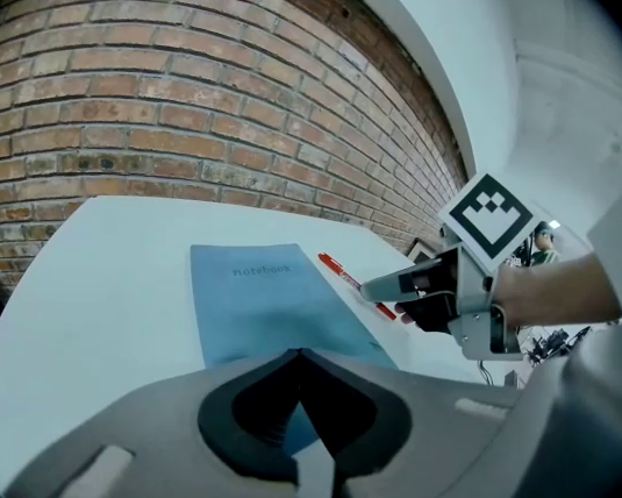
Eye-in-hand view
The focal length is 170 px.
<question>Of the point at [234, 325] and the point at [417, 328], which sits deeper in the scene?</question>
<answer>point at [417, 328]</answer>
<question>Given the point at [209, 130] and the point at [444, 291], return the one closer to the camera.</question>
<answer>point at [444, 291]</answer>
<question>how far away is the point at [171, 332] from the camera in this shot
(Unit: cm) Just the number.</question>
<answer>10.1</answer>
